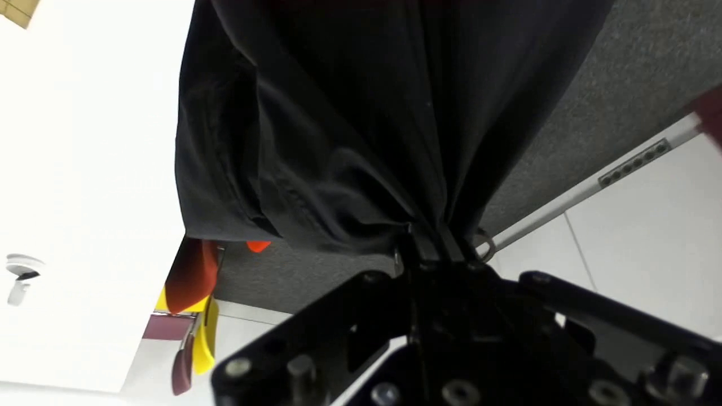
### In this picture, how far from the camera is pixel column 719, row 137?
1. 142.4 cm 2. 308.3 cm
1. 142.4 cm

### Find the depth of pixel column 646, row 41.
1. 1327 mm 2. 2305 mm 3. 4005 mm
1. 1327 mm

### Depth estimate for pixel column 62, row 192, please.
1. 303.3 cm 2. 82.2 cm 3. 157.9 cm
2. 82.2 cm

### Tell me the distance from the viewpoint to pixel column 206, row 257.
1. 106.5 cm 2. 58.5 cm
1. 106.5 cm

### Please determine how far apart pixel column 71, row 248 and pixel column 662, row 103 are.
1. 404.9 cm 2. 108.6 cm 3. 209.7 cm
3. 209.7 cm

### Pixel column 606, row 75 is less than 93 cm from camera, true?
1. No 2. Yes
1. No

